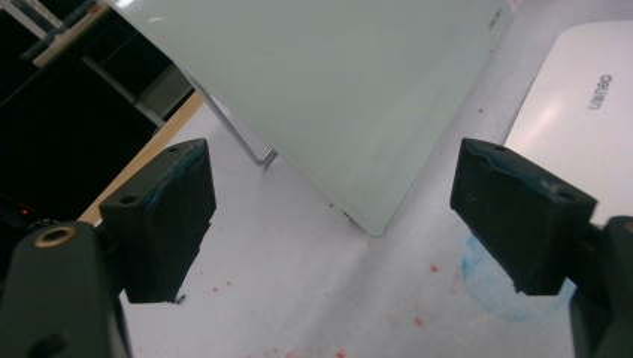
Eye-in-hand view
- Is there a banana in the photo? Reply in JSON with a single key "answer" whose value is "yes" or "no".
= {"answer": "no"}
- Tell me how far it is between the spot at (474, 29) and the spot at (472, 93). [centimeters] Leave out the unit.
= 4.7
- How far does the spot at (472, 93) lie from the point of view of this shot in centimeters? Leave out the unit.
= 23.3
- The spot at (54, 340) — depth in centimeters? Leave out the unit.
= 4.6
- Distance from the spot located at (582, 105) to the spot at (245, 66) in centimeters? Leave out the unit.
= 16.6
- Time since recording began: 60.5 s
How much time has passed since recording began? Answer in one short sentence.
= 60.5 s have passed since recording began.
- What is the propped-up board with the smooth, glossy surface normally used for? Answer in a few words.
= Writing and drawing with markers
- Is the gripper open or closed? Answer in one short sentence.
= The gripper is open.
